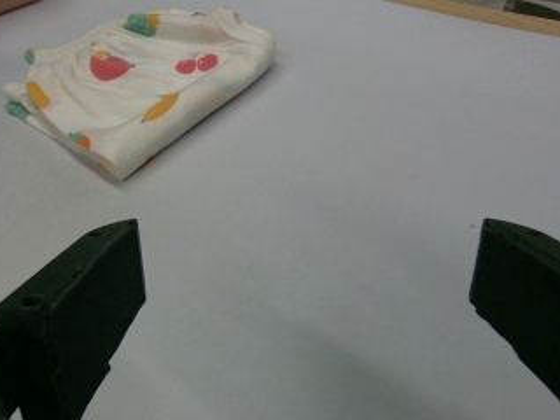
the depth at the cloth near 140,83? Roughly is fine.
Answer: around 10 inches
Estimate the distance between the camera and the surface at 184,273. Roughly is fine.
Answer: around 7 inches
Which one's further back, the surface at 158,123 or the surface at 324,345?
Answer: the surface at 158,123
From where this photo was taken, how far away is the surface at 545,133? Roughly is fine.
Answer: around 9 inches
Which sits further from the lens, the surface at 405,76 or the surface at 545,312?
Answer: the surface at 405,76
